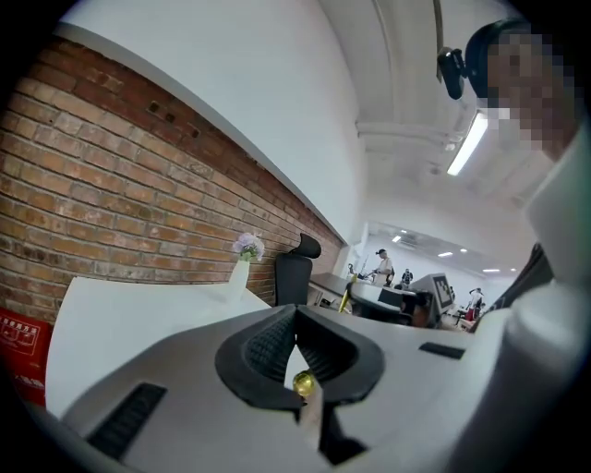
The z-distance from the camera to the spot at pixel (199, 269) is 0.588 m.
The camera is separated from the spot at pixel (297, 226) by 1.241 m.
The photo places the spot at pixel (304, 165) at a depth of 0.826 m.
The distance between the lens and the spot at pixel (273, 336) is 0.077 m.
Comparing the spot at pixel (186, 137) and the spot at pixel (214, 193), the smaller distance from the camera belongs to the spot at pixel (186, 137).
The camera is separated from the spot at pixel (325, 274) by 2.263 m.
